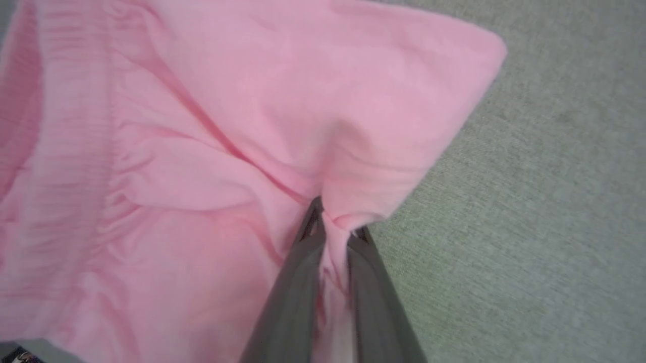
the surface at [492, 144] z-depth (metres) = 0.104
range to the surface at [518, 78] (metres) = 0.105
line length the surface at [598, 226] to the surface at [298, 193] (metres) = 0.130
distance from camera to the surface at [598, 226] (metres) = 0.103
